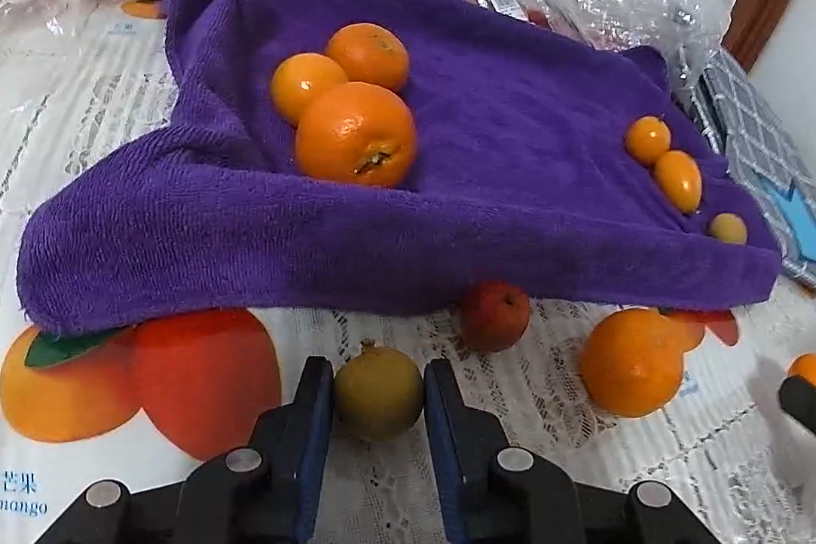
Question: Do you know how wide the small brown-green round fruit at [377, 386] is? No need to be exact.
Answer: 0.02 meters

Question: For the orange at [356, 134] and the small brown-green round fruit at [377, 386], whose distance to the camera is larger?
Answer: The orange

